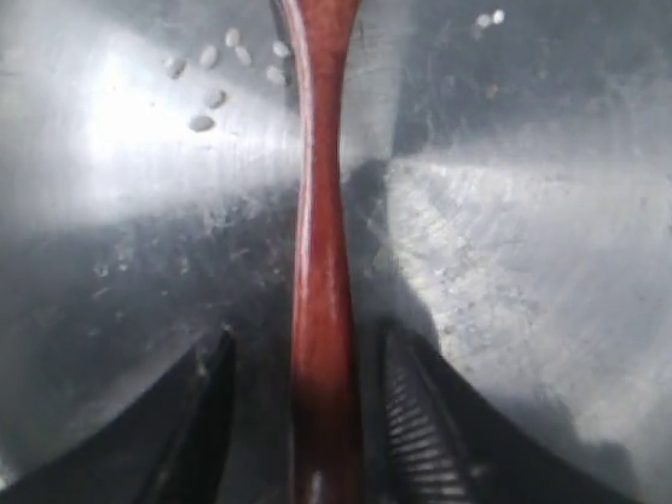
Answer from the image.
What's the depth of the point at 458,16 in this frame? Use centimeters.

13.1 cm

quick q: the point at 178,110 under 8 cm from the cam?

No

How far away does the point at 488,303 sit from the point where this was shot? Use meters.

0.134 m

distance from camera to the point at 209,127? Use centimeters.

13.0 cm

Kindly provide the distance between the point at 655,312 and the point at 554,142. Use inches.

1.7 in

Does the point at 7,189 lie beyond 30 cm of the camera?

No

